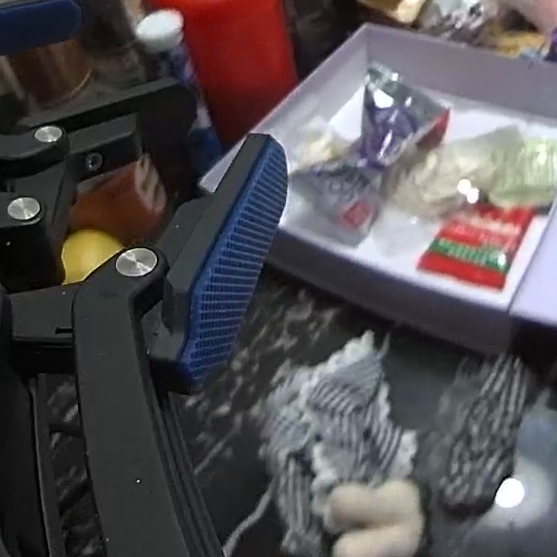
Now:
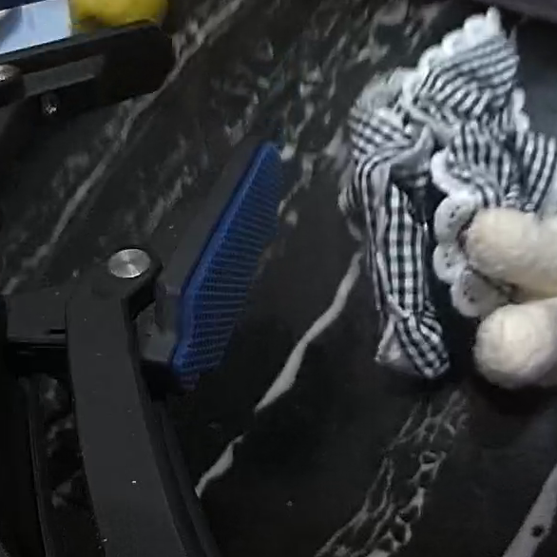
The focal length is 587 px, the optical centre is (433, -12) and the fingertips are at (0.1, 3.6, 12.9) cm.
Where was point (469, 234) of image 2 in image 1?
[330, 495]
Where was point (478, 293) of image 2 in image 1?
[339, 521]
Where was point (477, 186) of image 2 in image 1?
[338, 468]
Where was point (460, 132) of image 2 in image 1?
[334, 427]
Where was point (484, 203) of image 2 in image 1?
[340, 480]
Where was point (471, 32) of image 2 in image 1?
[350, 353]
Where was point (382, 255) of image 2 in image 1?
[284, 496]
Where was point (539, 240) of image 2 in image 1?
[371, 500]
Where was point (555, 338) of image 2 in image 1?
[382, 550]
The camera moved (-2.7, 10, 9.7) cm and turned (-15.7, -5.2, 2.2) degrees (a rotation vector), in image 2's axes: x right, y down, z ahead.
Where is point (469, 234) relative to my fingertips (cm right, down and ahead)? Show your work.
In image 1: (330, 495)
Lens distortion: too large to triangulate
Estimated depth ≈ 13.4 cm
Right of the camera ≈ 0.9 cm
Down from the camera ≈ 6.0 cm
Offset = (right, down, depth) − fingertips = (0.9, 6.0, 13.4) − (0.1, 3.6, 12.9) = (0.8, 2.4, 0.5) cm
Between the fingers? no
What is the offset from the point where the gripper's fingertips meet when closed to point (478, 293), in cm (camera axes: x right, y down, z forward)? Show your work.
In image 1: (339, 521)
Lens distortion: too large to triangulate
Estimated depth ≈ 13.4 cm
Right of the camera ≈ 1.1 cm
Down from the camera ≈ 7.7 cm
Offset = (right, down, depth) − fingertips = (1.1, 7.7, 13.4) − (0.1, 3.6, 12.9) = (1.0, 4.1, 0.5) cm
Between the fingers? no
